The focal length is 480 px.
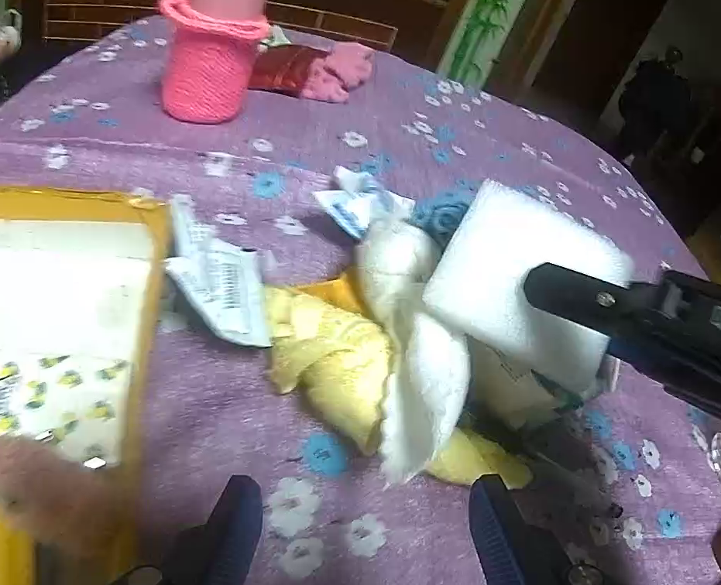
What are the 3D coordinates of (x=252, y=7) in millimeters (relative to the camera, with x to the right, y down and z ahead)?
(-88, -239, 338)

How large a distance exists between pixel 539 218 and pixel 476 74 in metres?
1.381

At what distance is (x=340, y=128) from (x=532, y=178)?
0.245 metres

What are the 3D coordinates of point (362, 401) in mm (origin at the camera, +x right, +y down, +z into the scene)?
(1, 45, 195)

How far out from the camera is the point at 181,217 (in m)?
0.232

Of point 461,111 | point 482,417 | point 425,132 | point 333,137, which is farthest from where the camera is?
point 461,111

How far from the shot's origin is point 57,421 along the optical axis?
0.150 meters

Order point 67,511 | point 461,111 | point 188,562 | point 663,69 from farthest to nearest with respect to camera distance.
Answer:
point 663,69 > point 461,111 > point 67,511 > point 188,562

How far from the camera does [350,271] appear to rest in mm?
261

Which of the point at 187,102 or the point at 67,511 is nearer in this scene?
the point at 67,511

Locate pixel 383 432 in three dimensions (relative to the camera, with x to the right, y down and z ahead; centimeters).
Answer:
(0.9, 5.6, 18.4)

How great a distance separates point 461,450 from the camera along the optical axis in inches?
8.31

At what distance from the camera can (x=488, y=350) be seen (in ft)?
0.658

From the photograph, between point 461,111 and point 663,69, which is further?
point 663,69

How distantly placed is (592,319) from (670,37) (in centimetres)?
492.1

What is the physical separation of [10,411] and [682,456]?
0.412 metres

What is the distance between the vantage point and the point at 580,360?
0.174 metres

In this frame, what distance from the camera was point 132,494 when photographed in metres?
0.125

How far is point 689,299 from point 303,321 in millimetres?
166

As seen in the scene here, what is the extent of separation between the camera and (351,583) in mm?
168

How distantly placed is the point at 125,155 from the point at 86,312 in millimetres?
143

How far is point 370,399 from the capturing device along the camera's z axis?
0.639 feet

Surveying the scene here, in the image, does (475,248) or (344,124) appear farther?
(344,124)
